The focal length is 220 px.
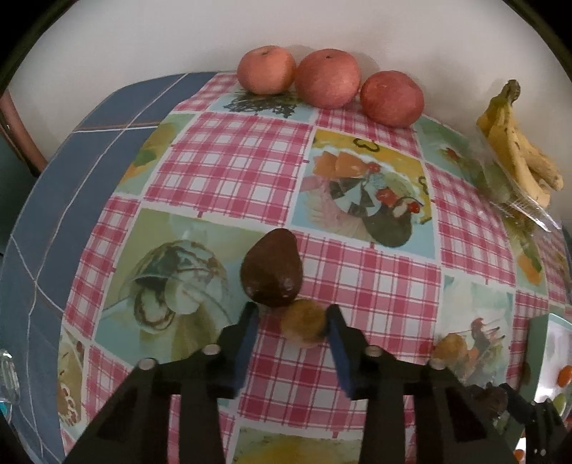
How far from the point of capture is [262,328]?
122 millimetres

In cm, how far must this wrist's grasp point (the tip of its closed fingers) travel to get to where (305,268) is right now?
2.6

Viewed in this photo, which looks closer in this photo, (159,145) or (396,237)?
(396,237)

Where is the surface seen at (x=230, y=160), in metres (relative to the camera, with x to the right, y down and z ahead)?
(-0.048, -0.075, 0.165)

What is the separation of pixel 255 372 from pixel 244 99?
0.877 feet

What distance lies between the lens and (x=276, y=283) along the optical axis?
10.7 centimetres

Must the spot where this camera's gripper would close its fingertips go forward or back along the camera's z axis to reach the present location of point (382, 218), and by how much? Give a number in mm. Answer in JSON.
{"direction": "forward", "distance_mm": 21}

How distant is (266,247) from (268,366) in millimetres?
68

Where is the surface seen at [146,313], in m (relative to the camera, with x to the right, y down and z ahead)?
(-0.094, 0.041, 0.118)

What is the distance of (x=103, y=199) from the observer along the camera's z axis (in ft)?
0.491

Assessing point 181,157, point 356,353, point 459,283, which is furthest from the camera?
point 181,157

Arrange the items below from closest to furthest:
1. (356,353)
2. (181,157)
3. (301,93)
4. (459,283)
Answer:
(356,353) < (459,283) < (181,157) < (301,93)

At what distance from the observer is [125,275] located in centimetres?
12.6

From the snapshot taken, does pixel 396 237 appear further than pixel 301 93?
No

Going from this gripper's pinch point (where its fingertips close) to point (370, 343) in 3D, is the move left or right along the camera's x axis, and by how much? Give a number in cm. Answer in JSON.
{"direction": "right", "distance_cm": 5.0}

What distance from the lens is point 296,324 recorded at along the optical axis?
0.105 meters

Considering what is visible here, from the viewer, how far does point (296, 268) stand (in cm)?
11.2

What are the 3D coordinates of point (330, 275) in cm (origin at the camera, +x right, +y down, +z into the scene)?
(2.6, 1.5, 13.5)

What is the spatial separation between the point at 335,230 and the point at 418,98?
0.623 feet

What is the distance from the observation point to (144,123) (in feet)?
0.635

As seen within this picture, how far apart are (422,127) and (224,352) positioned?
322mm

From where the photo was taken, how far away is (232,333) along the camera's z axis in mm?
89

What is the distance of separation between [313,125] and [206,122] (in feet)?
0.360

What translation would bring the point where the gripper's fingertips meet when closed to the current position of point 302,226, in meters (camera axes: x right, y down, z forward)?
(0.009, -0.051, 0.015)

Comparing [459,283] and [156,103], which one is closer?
[459,283]

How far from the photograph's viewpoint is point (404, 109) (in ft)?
0.566

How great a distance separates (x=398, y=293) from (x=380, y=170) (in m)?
0.106
